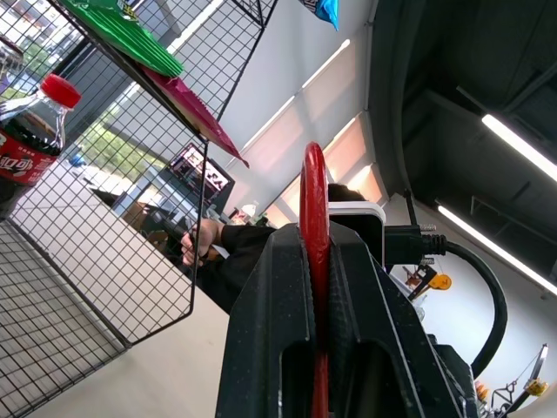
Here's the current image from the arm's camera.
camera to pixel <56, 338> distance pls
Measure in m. 0.274 metres
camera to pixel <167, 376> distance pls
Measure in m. 0.334 metres
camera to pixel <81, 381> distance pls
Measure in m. 0.260 metres
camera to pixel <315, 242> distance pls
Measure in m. 0.075 metres
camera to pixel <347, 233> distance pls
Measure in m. 0.080 metres
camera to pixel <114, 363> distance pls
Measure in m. 0.299 metres
